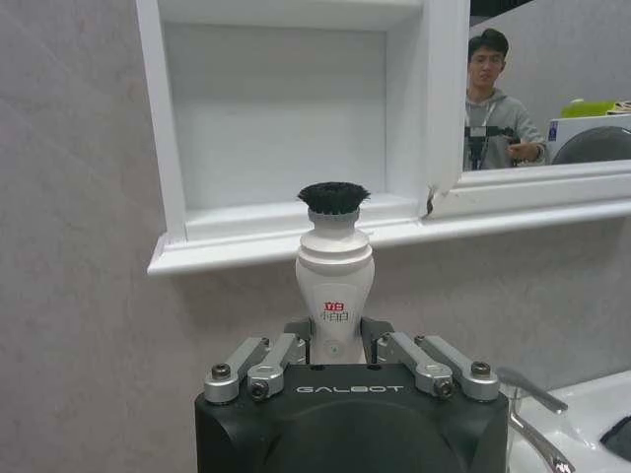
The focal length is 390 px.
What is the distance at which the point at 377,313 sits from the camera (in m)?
0.54

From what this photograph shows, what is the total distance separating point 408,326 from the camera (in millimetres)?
560
